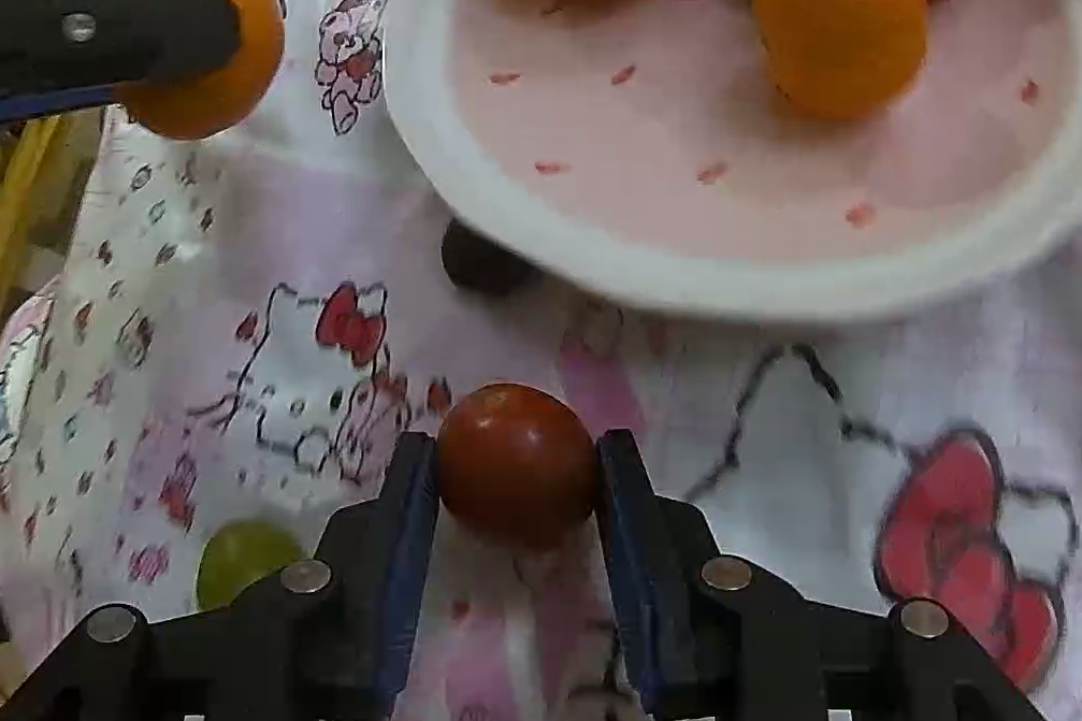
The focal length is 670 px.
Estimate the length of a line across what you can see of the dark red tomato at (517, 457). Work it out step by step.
Actual span: about 2.9 cm
Endpoints: (517, 384), (517, 546)
Span in pixels = 546 - 384 = 162 px
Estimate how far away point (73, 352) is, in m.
0.199
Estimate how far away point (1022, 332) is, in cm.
10.7
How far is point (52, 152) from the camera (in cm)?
112.2
